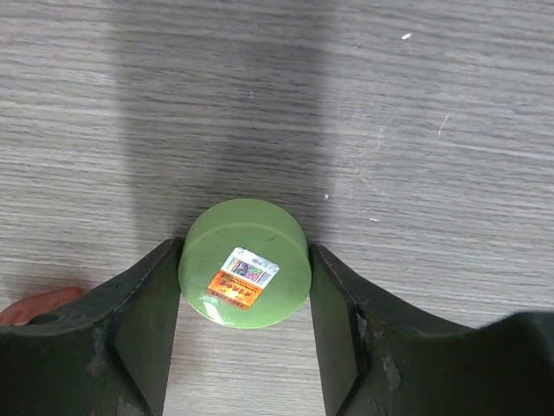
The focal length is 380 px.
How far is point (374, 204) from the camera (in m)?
0.141
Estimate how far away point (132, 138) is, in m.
0.131
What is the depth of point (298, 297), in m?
0.137
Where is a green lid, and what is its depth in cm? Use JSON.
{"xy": [245, 264], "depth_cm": 13.0}
